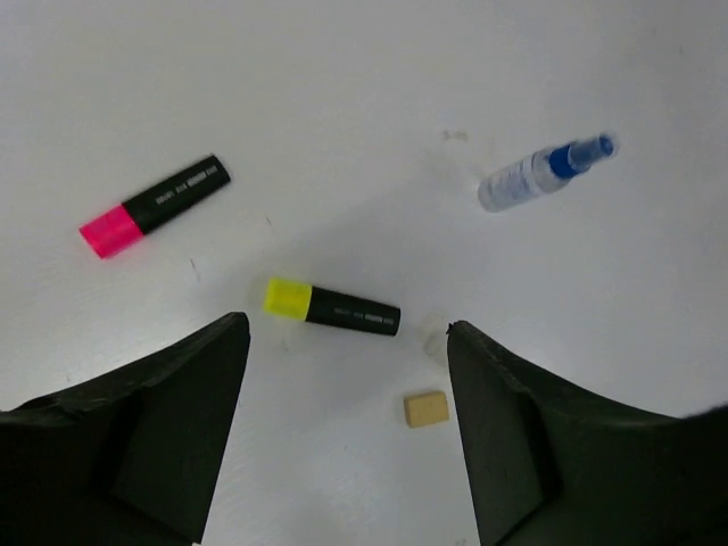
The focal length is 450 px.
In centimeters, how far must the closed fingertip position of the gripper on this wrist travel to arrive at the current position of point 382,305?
20.1

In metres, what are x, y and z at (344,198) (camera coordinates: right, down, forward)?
(-0.016, -0.062, 0.356)

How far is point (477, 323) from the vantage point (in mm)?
378

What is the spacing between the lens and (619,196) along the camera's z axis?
16.72 inches

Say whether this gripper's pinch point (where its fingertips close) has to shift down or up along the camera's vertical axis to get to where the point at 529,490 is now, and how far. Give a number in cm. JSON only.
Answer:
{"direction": "down", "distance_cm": 1.9}

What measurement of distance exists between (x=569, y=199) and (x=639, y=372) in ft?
0.577

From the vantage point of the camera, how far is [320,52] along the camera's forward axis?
1.180 ft

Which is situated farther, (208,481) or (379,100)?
(379,100)

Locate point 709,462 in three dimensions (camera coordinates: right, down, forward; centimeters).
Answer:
(3.2, 1.7, 4.1)

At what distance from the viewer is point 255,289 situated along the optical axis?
0.334 m

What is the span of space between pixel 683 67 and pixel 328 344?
0.460 metres

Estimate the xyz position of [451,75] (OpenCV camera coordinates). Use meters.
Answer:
(0.076, -0.176, 0.388)

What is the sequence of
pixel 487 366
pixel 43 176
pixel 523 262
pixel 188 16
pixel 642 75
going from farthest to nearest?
pixel 642 75 → pixel 523 262 → pixel 188 16 → pixel 43 176 → pixel 487 366

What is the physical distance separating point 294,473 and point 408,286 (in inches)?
6.63

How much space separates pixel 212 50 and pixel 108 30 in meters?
0.072

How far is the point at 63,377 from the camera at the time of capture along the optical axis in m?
0.298

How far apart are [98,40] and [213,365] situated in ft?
1.046

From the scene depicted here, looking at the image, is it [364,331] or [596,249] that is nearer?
[364,331]

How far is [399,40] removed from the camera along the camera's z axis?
1.241 feet

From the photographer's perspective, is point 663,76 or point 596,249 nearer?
point 596,249

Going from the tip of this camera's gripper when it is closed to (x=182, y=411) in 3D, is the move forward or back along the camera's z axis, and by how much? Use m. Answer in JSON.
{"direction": "back", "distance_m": 0.053}

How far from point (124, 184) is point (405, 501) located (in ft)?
1.045

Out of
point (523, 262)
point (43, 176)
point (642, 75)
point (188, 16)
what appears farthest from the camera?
point (642, 75)

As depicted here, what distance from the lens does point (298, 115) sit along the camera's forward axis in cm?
35.2

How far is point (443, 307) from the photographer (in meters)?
0.371

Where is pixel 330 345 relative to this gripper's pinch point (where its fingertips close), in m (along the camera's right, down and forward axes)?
(-0.020, 0.036, 0.196)

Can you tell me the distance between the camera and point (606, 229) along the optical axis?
418mm
